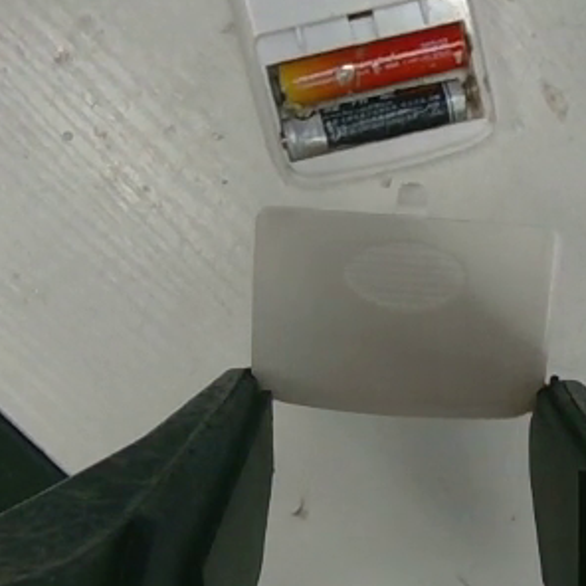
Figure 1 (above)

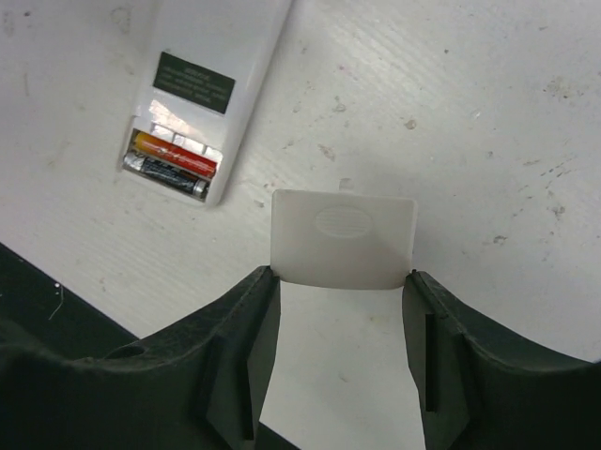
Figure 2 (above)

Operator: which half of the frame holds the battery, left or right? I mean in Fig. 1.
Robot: Right.
